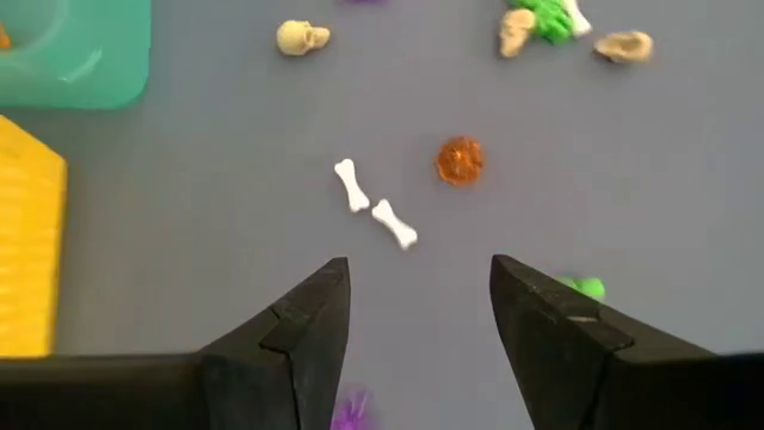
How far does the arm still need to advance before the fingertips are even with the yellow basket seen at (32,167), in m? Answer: Close to 0.053 m.
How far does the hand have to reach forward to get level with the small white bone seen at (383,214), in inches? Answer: Around 3.2 in forward.
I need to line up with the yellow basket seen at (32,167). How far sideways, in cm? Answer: Around 14.8 cm to the left.
